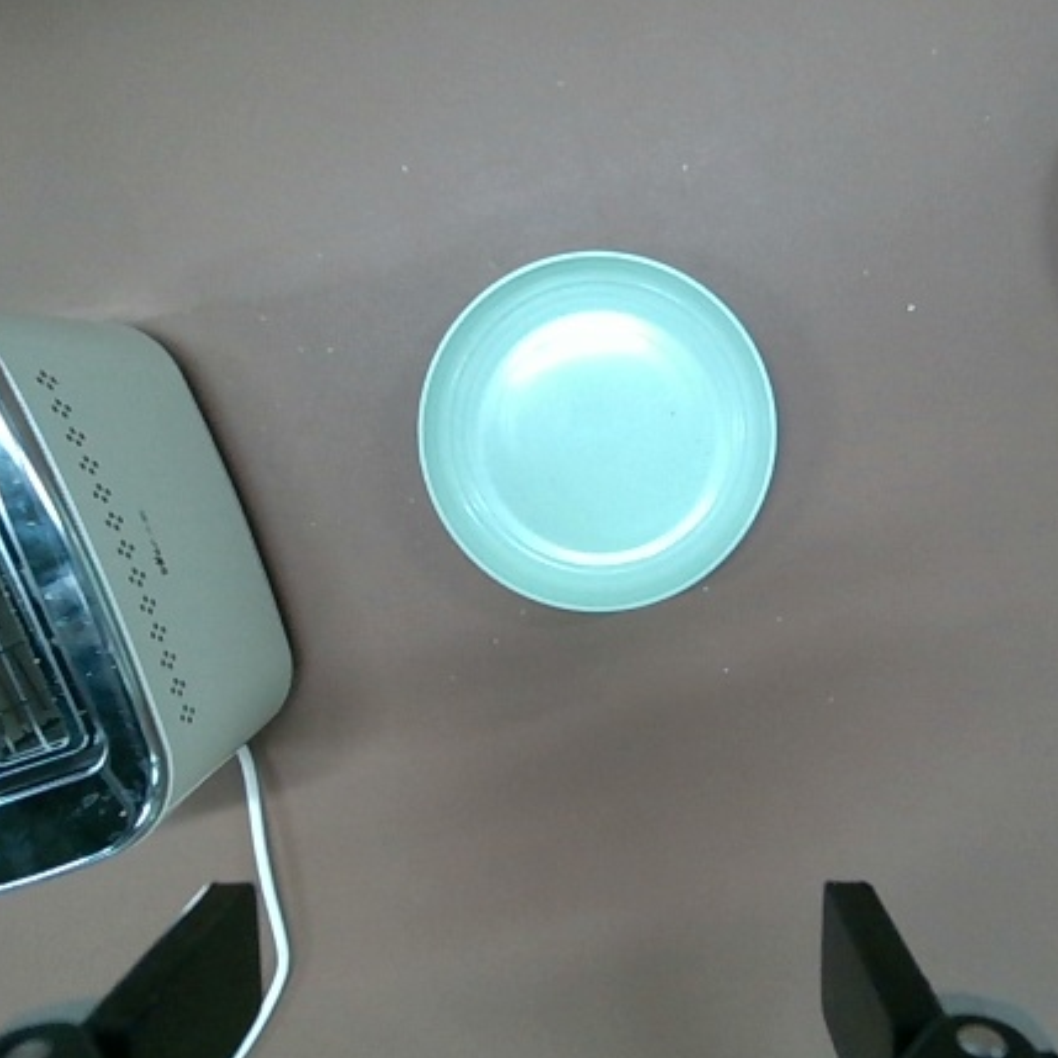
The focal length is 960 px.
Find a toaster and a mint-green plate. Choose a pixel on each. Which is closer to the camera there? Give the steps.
Toaster: at (23, 467), depth ~ 38.0 cm
Mint-green plate: at (600, 418), depth ~ 54.5 cm
Comparison: 38.0 < 54.5
Closer to the camera: toaster
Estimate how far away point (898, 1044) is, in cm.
11.2
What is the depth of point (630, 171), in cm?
52.9
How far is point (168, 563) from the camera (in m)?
0.45
